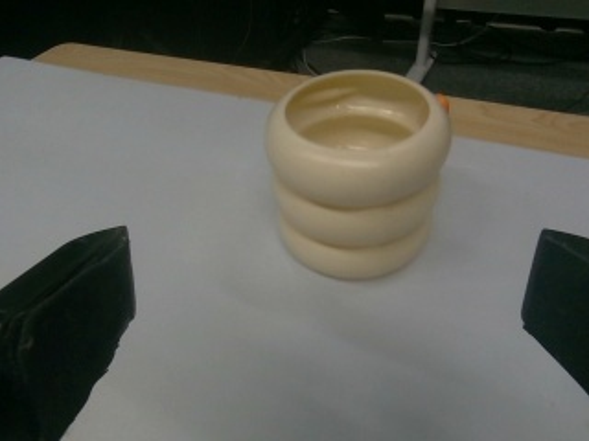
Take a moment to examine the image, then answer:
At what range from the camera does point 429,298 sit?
24.5 cm

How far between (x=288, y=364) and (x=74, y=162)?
28.6cm

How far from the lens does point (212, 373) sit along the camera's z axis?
0.223 meters

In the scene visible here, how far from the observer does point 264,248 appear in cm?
28.2

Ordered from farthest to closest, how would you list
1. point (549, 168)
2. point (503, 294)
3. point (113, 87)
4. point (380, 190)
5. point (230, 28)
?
point (230, 28) → point (113, 87) → point (549, 168) → point (503, 294) → point (380, 190)

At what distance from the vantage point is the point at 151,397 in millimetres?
216

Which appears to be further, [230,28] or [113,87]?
[230,28]

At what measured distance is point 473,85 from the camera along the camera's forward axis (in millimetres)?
1596

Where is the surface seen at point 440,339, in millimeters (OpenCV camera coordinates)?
(83, 67, 227)

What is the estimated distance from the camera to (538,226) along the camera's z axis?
27.7 cm

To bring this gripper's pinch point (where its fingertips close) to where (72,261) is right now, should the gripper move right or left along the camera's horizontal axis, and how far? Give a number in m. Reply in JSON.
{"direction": "left", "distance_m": 0.046}

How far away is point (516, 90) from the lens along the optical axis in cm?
155.0

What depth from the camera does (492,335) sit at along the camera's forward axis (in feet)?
0.743

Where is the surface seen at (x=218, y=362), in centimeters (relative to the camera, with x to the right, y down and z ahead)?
(-4.4, 8.1, 22.7)

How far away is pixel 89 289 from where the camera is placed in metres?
0.069

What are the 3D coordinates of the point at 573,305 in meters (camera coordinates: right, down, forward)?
(0.054, 0.016, 0.077)

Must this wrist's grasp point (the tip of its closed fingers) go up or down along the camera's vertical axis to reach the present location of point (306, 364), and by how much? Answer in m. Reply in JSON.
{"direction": "down", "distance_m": 0.074}

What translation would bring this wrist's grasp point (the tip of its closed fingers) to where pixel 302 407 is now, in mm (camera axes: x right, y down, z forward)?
(-2, 91, 95)

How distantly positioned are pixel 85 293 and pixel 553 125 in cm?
43.7

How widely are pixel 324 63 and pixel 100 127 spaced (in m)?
1.545

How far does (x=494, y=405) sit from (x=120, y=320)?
0.643ft

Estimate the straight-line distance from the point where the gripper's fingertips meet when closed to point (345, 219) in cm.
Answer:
10.5

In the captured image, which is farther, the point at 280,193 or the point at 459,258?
the point at 459,258

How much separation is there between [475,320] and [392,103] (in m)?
0.138

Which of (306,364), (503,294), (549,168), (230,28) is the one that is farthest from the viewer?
(230,28)

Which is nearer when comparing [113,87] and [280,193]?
[280,193]

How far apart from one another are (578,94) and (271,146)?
1.718 m
